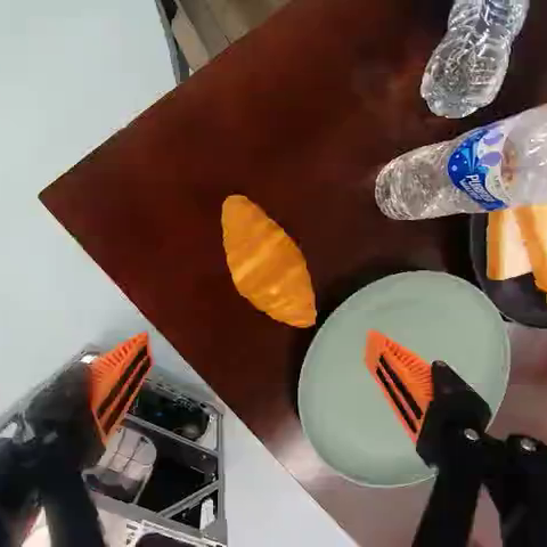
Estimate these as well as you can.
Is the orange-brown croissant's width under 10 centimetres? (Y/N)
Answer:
Y
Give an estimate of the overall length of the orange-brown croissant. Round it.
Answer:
approximately 13 centimetres
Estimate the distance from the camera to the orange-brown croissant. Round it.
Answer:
approximately 24 centimetres
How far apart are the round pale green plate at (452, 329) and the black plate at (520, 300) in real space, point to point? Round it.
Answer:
approximately 9 centimetres
